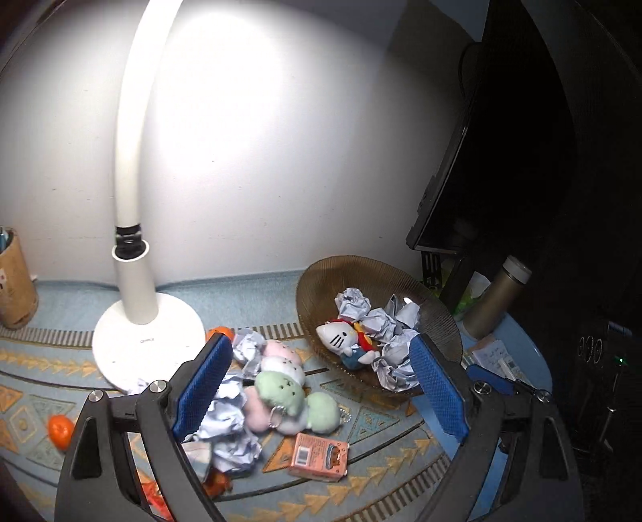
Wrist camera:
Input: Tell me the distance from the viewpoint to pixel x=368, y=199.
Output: That's 38cm.
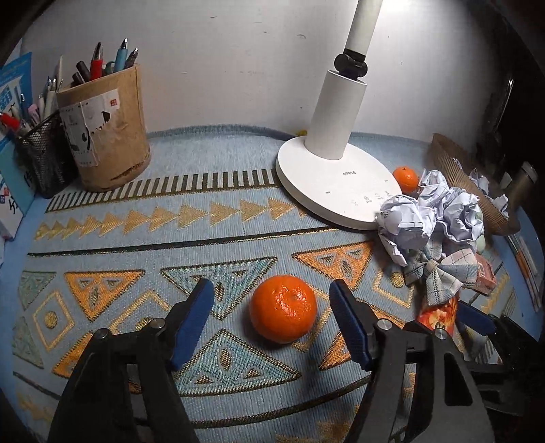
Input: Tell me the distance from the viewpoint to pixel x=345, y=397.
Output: That's 10cm.
